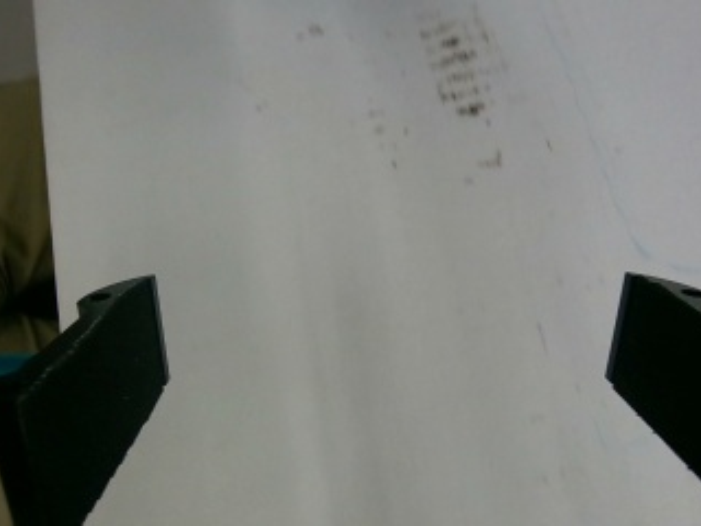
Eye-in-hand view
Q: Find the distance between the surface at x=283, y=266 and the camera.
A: 24.8 cm
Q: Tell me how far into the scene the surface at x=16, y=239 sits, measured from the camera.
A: 40.0 cm
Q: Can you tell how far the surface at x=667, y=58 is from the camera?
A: 28.6 cm
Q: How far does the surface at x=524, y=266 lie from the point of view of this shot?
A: 25.2 cm
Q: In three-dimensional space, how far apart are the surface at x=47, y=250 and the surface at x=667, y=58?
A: 48.8 cm
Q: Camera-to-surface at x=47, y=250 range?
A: 41.4 cm
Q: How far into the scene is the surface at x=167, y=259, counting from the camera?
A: 24.6 cm
